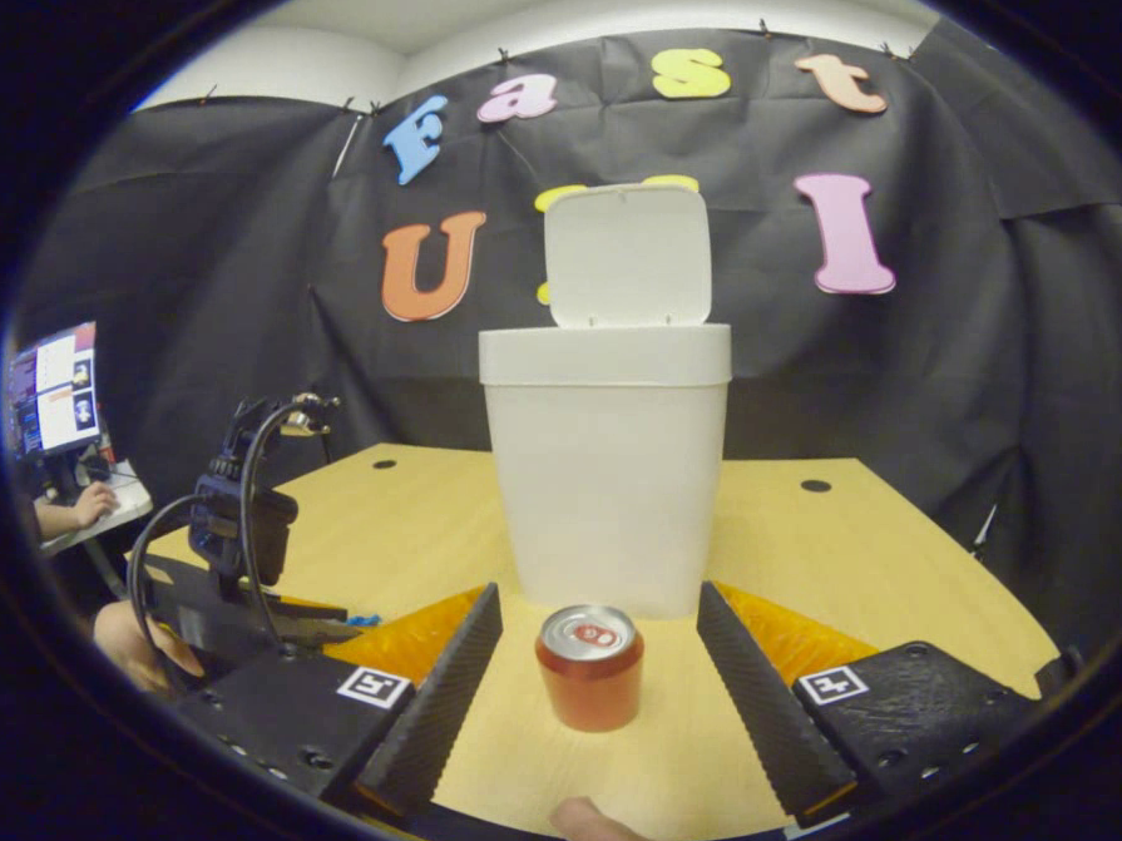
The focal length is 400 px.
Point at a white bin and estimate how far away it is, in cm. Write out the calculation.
Pixel: (606, 386)
Opposite edges: (487, 401), (725, 401)
Apparent span = 725 - 487 = 238 px
Real span ~ 18.3 cm
Distance from the camera = focal length * real span / apparent span = 400 * 18.3 / 238 = 30.8 cm
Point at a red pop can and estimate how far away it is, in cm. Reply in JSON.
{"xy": [589, 639], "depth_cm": 19.4}
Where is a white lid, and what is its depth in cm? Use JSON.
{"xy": [623, 229], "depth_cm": 41.9}
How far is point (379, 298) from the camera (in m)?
0.910
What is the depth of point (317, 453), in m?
0.943
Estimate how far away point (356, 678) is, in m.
0.060
